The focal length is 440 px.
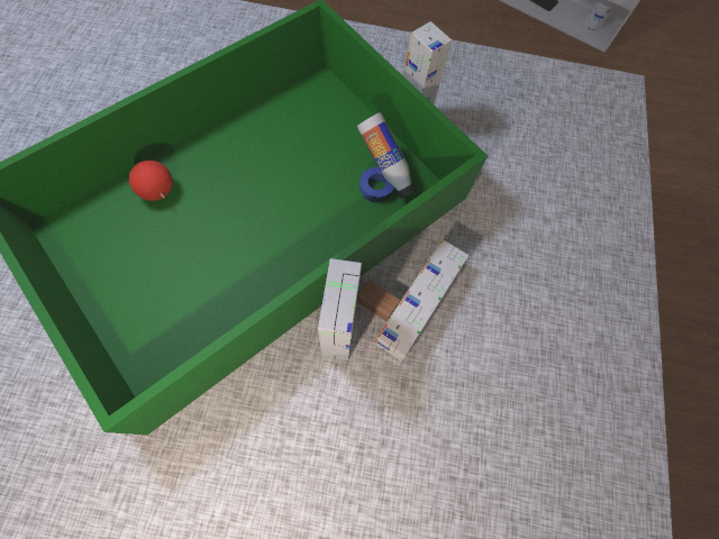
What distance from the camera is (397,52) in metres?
0.872

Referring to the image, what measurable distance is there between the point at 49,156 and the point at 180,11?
44.5 cm

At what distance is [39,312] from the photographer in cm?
52.7

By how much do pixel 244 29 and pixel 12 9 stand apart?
17.80 inches

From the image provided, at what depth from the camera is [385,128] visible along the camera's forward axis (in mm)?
686

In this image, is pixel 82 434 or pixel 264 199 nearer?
pixel 82 434

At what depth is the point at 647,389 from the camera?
0.648m

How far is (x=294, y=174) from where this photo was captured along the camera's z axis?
75.2 centimetres

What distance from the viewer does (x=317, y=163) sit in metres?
0.763

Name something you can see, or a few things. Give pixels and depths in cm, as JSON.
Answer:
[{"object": "box", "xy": [420, 300], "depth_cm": 63.9}, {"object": "block", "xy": [378, 300], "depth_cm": 64.9}, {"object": "bottle", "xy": [387, 154], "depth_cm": 68.9}]

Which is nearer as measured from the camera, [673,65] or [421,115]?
[421,115]

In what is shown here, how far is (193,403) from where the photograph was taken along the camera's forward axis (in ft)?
2.002

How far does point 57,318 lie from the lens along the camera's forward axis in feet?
1.783

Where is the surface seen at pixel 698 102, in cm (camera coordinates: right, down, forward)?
(133.0, -65.5, 173.5)

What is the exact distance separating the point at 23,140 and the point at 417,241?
0.692m

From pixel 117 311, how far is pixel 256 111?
41.4 centimetres

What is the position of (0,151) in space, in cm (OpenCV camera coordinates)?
(-60.5, -20.0, 74.5)

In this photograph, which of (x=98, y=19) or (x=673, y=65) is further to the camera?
(x=673, y=65)
